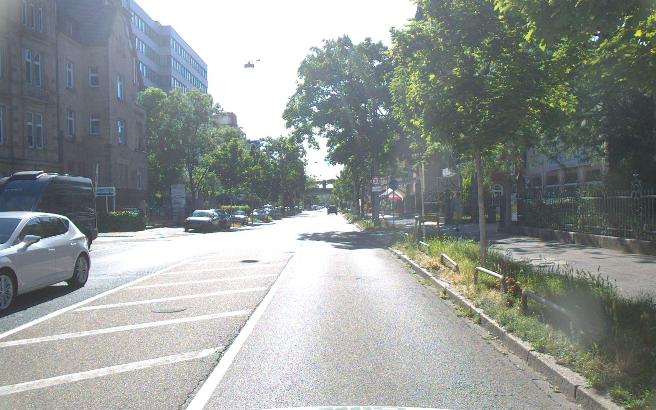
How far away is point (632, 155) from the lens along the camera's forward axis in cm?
1992

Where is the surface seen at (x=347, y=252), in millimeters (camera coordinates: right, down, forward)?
(444, 1474, 16794)

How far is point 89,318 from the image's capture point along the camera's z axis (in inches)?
283

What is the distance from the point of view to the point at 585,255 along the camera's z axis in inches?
500

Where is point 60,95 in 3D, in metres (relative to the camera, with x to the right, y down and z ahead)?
(-19.34, -7.15, 39.05)

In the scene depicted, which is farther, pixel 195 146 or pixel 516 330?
pixel 195 146

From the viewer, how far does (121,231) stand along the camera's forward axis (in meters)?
34.1

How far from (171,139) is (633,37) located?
200 ft

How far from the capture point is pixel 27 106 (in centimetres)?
3558

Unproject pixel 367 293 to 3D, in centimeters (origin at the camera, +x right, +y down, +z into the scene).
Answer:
(57, 146, 915)

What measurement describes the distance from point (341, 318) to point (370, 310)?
2.25 feet

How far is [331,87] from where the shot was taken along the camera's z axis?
1344 inches

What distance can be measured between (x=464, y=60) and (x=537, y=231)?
1123cm

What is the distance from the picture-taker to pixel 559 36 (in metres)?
4.65

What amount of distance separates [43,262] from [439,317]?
21.4ft

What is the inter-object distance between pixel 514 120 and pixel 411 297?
359 cm

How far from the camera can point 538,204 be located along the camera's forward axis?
20.8m

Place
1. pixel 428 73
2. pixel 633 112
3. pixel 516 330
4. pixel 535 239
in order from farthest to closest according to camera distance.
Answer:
pixel 633 112 → pixel 535 239 → pixel 428 73 → pixel 516 330

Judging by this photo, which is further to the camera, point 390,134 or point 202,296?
point 390,134

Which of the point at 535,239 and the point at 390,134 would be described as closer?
the point at 535,239

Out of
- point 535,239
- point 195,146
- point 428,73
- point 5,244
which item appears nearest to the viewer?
point 5,244

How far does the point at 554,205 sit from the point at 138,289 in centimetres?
1653

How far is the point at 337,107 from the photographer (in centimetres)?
3656
